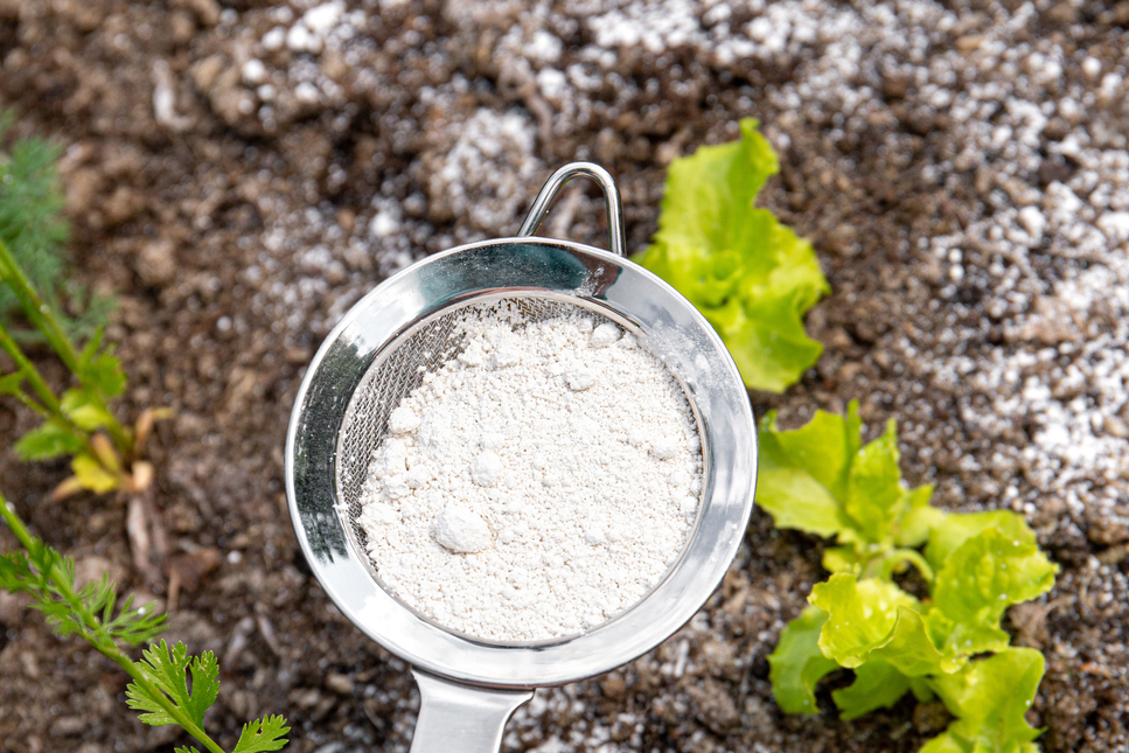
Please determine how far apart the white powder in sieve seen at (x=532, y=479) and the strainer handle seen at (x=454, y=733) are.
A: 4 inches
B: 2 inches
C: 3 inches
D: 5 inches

B

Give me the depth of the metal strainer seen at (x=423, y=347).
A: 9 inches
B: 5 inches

A

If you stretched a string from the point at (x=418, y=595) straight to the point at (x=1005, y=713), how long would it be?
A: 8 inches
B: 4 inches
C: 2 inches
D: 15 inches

B

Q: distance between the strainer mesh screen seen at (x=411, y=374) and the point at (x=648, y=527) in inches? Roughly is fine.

2 inches

